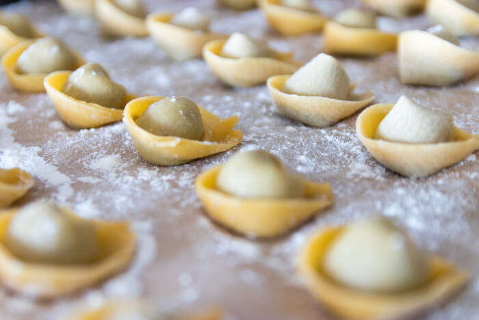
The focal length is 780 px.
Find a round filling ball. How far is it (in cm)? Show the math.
Position in the image: (375, 257)
Edge pixels: (328, 249), (425, 267)
Size in the image = sqrt((425 - 328)^2 + (267 - 249)^2) = 99 px
True size ≈ 2.5 cm
Depth = focal length * true size / size in the image = 780 * 2.5 / 99 = 19.7 cm
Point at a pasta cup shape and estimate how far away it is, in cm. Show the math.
Position in the image: (261, 208)
Edge pixels: (203, 204), (329, 205)
Size in the image = sqrt((329 - 203)^2 + (205 - 204)^2) = 126 px
True size ≈ 3.6 cm
Depth = focal length * true size / size in the image = 780 * 3.6 / 126 = 22.3 cm
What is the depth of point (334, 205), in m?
0.24
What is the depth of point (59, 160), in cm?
27.3
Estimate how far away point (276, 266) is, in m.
0.21
